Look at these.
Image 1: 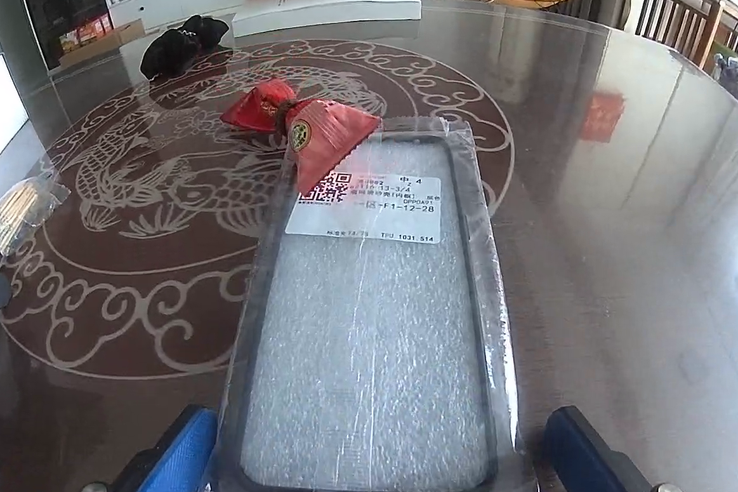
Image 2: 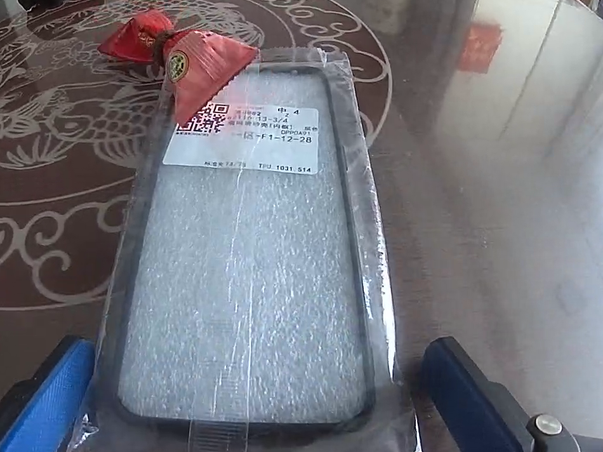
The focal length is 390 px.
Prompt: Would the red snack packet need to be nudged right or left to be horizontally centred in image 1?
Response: right

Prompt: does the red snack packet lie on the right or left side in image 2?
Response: left

